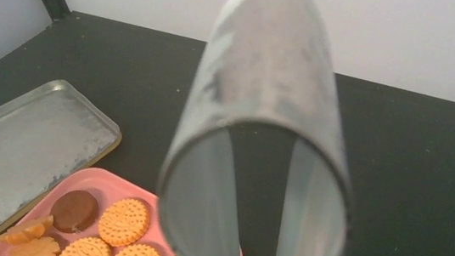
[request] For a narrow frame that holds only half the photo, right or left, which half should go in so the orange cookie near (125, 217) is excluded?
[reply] Right.
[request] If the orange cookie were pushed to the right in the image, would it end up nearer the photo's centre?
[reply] Yes.
